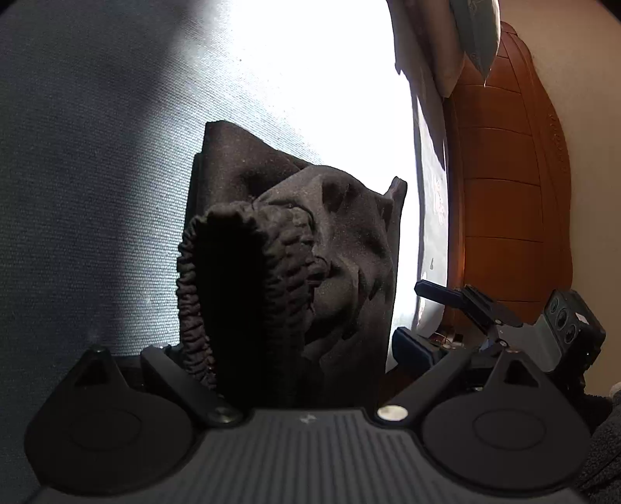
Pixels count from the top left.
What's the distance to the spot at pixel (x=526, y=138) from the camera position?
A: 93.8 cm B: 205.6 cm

A

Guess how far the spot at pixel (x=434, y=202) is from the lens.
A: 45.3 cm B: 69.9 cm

B

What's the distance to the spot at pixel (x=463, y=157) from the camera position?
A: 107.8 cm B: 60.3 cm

A

